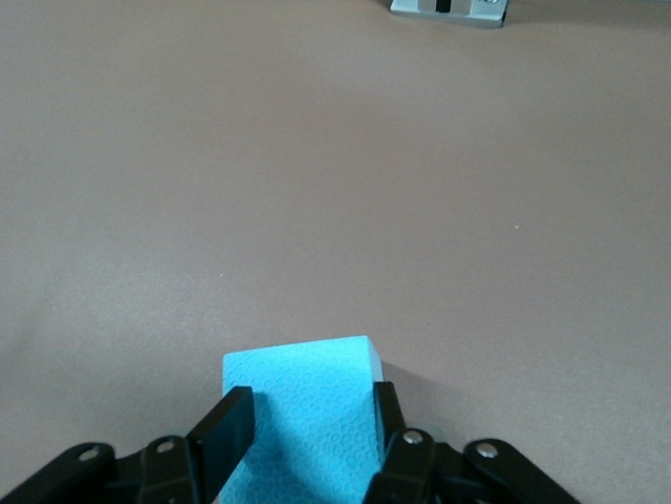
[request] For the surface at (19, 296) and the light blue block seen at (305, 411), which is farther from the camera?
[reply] the surface at (19, 296)
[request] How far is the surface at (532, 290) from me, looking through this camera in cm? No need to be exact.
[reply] 21 cm
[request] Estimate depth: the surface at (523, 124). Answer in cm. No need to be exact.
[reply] 25 cm
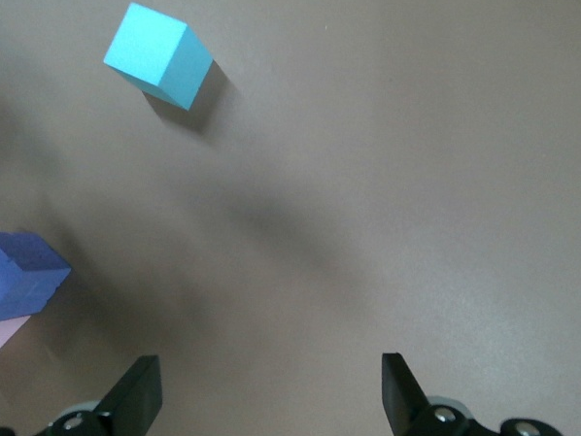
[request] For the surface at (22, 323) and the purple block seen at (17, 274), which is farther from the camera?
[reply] the surface at (22, 323)
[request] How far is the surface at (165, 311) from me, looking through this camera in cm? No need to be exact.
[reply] 36 cm
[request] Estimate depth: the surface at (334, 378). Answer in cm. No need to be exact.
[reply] 33 cm
